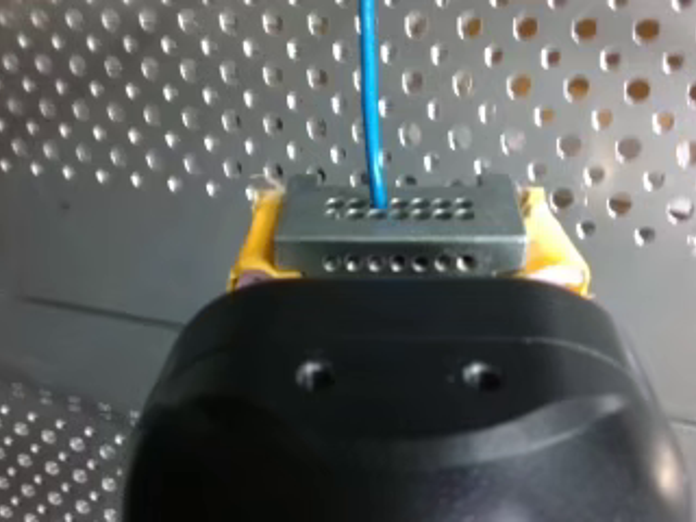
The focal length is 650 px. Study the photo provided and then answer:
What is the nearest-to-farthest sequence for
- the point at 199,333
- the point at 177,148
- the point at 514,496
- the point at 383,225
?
the point at 514,496, the point at 199,333, the point at 383,225, the point at 177,148

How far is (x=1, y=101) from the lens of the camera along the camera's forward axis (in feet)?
1.072

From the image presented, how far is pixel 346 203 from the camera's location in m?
0.132

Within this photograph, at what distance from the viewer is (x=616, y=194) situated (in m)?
0.230

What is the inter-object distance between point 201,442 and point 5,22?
1.018ft

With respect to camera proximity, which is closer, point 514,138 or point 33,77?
point 514,138

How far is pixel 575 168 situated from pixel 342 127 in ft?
0.302

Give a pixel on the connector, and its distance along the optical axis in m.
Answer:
[396,222], 0.125 m

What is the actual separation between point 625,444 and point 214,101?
0.815 feet

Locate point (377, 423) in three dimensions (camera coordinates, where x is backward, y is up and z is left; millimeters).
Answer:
(-70, -18, -3)

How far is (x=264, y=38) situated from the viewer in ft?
0.877

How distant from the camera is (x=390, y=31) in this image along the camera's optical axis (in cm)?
24.7

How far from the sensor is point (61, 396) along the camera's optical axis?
360mm

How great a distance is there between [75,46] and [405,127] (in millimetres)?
160

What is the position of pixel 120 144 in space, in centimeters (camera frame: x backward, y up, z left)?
(-30.6, 5.4, 10.4)

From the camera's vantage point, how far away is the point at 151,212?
0.309 meters

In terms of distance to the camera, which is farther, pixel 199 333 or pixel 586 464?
pixel 199 333

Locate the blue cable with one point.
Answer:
[370,98]

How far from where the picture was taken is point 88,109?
0.309 metres

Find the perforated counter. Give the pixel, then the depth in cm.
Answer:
(679, 131), 21.8 cm
